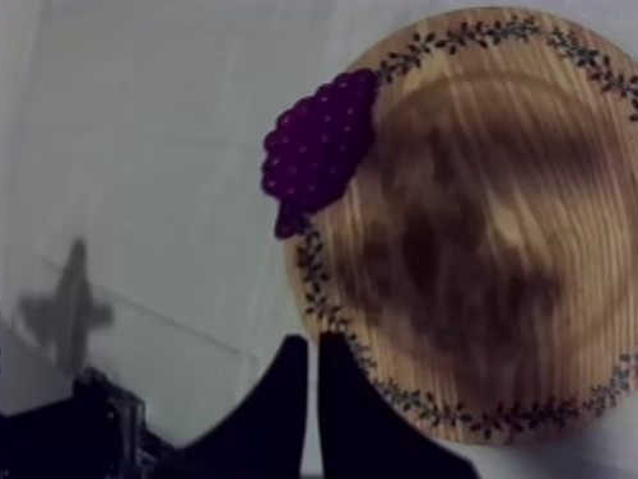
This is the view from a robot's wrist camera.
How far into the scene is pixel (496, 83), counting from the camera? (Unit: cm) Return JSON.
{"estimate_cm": 31.8}
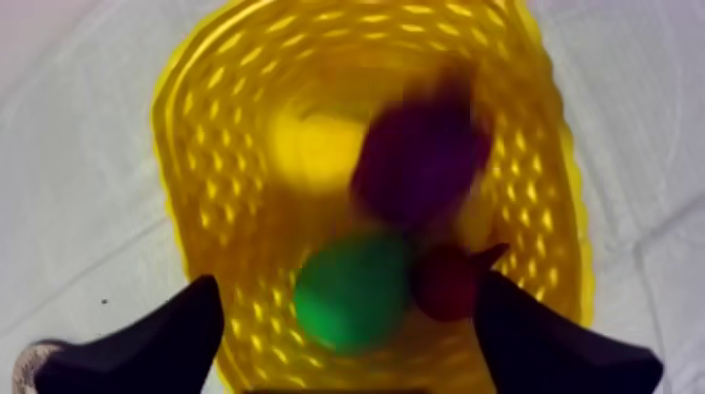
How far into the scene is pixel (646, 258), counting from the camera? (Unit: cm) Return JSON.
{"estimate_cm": 24.8}
